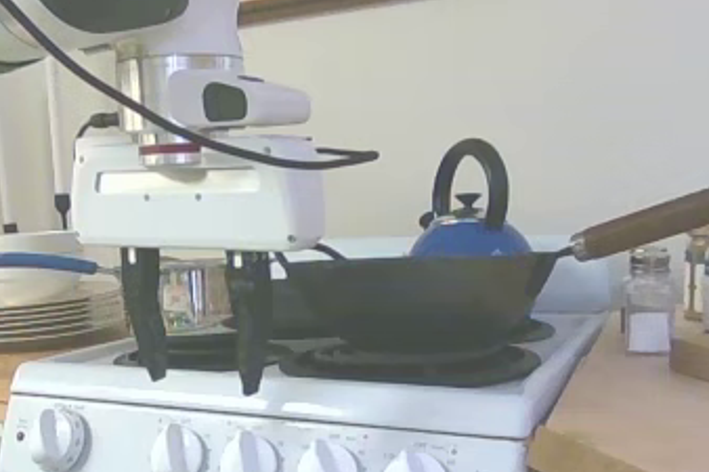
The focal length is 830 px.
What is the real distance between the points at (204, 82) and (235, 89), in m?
0.022
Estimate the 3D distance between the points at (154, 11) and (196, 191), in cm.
11.9
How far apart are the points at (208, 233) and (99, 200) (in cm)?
10.0
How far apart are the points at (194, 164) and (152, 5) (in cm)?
11.0
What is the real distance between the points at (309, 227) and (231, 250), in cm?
6.0
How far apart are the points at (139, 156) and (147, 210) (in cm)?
3.8
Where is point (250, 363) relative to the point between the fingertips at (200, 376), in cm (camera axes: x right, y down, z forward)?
3.7, -1.1, -3.1
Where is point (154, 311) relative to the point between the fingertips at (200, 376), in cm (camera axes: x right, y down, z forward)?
-3.5, -4.7, 1.3
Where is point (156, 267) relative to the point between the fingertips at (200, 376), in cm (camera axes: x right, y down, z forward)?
-3.4, -7.9, 1.2
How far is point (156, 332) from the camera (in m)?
0.617
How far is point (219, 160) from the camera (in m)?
0.538
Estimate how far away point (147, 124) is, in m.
0.532
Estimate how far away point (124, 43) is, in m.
0.527
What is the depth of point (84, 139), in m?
0.618
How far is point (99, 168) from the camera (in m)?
0.599
